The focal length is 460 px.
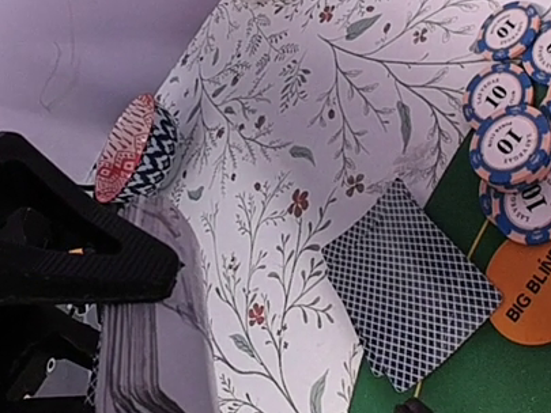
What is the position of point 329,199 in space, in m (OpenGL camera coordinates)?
(0.033, 0.004, -0.281)

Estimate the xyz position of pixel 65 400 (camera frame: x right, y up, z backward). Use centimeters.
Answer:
(-6.7, -6.4, -13.2)

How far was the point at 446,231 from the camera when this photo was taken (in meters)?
0.210

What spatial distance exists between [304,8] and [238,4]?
0.137 meters

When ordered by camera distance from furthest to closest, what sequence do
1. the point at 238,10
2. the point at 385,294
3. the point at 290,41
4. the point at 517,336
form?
the point at 238,10 > the point at 290,41 > the point at 385,294 > the point at 517,336

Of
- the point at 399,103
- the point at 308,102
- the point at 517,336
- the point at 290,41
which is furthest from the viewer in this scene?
the point at 290,41

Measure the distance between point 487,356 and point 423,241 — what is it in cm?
6.4

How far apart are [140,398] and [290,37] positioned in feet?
1.159

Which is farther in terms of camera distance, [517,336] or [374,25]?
[374,25]

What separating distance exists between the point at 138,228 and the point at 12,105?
1.944ft

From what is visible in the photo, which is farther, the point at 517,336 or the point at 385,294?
the point at 385,294

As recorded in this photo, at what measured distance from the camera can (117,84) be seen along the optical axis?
0.625 m

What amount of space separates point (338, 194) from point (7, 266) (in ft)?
0.683

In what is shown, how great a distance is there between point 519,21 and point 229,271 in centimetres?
24.9

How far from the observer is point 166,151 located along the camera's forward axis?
41.1cm

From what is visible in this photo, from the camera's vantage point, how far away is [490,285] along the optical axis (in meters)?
0.180

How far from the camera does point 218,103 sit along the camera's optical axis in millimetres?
439

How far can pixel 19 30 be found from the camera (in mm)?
525

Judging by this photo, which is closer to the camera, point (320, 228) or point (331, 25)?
point (320, 228)

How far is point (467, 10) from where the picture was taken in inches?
9.60

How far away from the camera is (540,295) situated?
6.39 inches

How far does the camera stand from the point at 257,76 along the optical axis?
1.306 feet

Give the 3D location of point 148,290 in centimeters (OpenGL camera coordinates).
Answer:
(-3.0, -2.0, -10.6)
